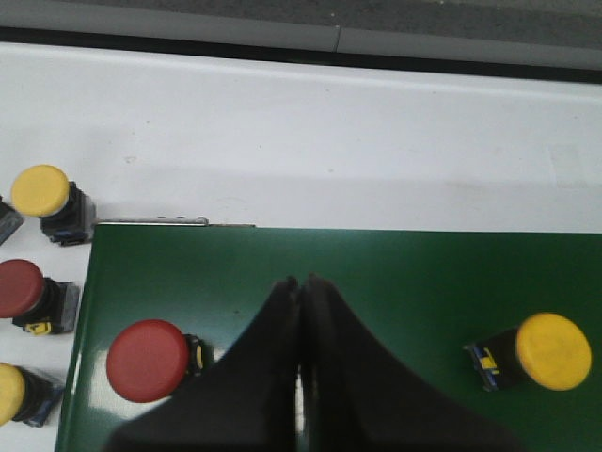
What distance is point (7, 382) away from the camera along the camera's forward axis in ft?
0.898

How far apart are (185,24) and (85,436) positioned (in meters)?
0.338

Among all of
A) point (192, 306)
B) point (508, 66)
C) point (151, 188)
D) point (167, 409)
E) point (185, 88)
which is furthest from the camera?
point (508, 66)

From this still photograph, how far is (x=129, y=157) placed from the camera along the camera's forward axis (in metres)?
0.407

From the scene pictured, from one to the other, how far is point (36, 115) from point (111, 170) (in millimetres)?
90

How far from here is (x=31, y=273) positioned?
0.969 ft

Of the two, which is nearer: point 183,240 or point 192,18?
point 183,240

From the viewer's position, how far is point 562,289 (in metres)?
0.319

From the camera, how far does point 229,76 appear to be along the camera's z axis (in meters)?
0.447

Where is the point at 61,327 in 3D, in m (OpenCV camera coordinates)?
(-0.172, 0.087, 0.333)

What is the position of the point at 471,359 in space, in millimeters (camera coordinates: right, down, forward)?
(108, 98, 296)

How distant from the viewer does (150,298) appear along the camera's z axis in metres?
0.300

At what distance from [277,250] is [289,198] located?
0.094 metres

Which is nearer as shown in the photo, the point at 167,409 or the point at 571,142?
the point at 167,409

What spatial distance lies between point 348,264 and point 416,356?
0.073 meters

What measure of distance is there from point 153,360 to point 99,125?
26.1cm

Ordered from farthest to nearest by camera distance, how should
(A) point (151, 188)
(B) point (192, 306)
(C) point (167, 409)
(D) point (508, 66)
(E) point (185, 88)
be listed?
1. (D) point (508, 66)
2. (E) point (185, 88)
3. (A) point (151, 188)
4. (B) point (192, 306)
5. (C) point (167, 409)

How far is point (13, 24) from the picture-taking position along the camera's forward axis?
1.434 feet

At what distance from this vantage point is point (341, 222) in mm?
398

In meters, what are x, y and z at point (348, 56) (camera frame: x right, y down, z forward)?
(0.047, -0.148, 0.462)

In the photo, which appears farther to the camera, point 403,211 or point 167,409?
point 403,211

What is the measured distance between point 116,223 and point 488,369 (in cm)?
25.6

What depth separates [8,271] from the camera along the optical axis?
295 millimetres
